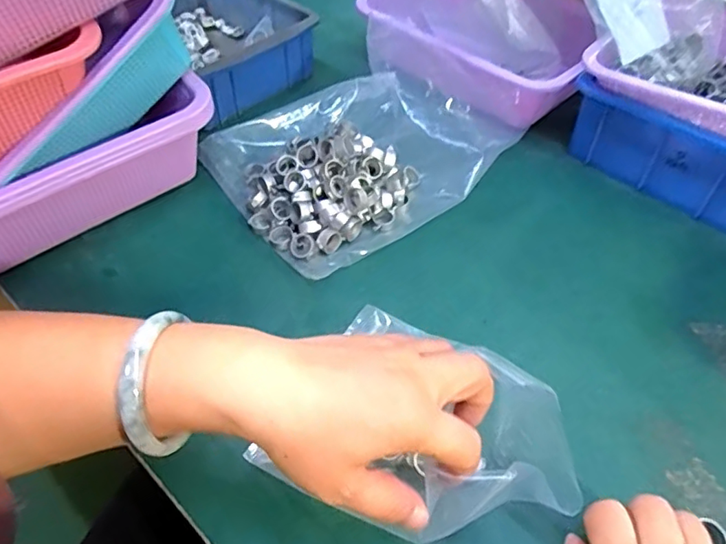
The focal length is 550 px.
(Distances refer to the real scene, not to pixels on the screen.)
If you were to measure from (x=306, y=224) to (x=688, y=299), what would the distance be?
1.039 feet

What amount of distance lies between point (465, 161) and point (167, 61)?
27.8 cm

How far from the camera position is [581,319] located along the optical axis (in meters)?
0.424

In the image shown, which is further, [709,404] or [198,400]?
[709,404]

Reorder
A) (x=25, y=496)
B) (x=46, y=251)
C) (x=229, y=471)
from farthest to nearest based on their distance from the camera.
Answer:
(x=25, y=496) → (x=46, y=251) → (x=229, y=471)

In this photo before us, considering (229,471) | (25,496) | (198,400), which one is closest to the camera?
(198,400)

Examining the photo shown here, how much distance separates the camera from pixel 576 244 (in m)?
0.471

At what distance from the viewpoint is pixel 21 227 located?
0.416m

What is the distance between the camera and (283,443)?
0.238 m

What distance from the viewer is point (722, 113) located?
43.6 centimetres

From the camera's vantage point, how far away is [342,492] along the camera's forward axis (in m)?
0.248

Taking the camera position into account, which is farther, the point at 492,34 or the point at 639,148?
the point at 492,34

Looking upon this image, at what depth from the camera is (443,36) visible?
0.559 meters

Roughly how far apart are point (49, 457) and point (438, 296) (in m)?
0.285

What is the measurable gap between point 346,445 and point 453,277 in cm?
23.9

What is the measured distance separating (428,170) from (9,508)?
0.417 m

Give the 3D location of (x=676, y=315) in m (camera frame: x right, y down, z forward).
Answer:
(0.245, 0.034, 0.427)

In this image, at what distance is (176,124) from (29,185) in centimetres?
11.6

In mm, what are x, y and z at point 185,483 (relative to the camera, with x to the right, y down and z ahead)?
(-111, 132, 342)

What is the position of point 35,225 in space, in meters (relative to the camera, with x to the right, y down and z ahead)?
(-0.255, -0.036, 0.425)

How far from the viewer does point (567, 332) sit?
1.369 feet

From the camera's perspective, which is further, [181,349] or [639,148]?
[639,148]

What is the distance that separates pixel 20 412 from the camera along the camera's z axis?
24.6 cm
